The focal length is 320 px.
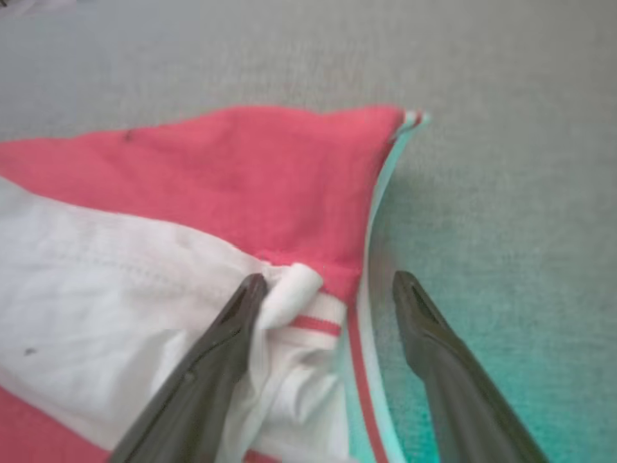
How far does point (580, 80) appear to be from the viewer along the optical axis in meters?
0.137

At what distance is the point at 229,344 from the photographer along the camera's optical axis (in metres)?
0.078

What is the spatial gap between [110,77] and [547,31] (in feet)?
0.777

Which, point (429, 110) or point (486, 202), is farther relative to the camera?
point (429, 110)

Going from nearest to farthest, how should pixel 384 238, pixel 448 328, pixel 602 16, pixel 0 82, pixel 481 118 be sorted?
pixel 448 328
pixel 384 238
pixel 481 118
pixel 602 16
pixel 0 82

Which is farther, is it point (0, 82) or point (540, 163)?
point (0, 82)

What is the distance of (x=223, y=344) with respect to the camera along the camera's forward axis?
0.078 metres

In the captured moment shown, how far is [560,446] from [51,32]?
0.378 metres

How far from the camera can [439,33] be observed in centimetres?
16.6

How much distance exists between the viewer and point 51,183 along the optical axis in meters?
0.139

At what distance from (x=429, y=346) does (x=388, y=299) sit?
2.8 centimetres

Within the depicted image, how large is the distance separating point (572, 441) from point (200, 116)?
0.171 meters

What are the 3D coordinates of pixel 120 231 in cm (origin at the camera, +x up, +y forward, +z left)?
(0.0, 11.8, 6.8)

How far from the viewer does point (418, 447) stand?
0.081m

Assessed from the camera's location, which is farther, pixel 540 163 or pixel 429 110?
pixel 429 110

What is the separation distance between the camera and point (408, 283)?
0.095m

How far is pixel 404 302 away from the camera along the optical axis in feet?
0.294

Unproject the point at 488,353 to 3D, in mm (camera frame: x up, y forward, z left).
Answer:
(-36, 89, -54)

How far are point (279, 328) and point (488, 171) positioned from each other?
0.314ft

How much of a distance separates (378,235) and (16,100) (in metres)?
0.231

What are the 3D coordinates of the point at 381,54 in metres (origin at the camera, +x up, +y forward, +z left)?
(0.087, 0.161, -0.036)

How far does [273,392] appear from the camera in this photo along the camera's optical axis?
0.085 m

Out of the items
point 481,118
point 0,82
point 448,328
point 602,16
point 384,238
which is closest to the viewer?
point 448,328
